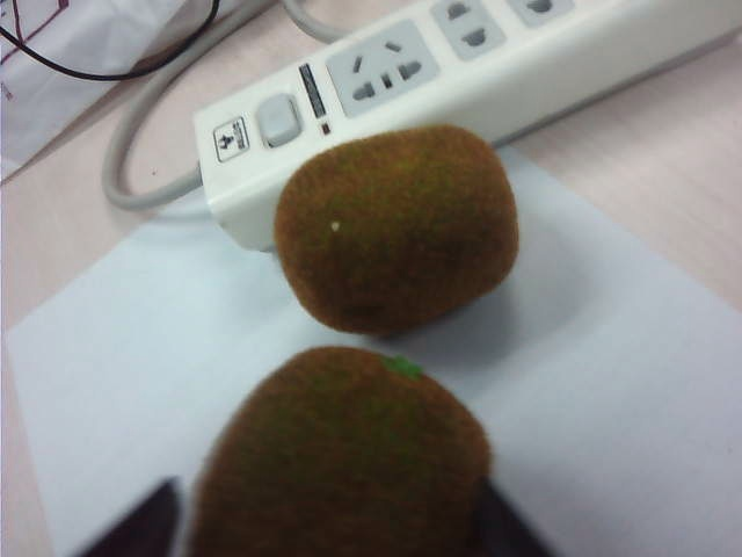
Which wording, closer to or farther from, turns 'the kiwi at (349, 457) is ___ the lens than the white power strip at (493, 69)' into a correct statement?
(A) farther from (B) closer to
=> B
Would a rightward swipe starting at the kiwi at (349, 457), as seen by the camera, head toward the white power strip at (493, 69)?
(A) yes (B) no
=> A
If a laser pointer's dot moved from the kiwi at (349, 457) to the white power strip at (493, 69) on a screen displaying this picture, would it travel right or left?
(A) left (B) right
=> B
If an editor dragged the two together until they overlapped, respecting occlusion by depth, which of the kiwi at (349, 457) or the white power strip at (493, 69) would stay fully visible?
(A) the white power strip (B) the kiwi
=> B
